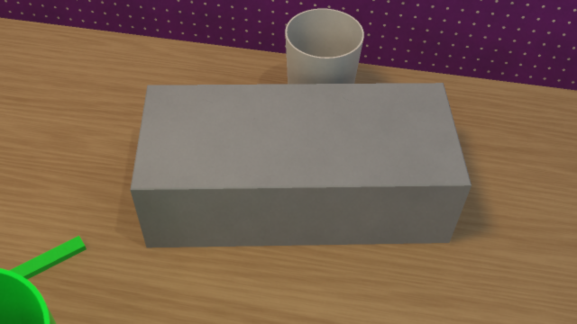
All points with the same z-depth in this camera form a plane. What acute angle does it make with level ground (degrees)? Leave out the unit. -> 40
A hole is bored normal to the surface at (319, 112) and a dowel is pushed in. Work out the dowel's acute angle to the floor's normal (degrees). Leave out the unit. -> 0
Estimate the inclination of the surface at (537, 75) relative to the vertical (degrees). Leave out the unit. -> 0
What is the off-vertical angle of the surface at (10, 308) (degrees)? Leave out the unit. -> 3
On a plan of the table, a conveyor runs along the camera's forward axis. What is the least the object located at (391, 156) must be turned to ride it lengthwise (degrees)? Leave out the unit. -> 87
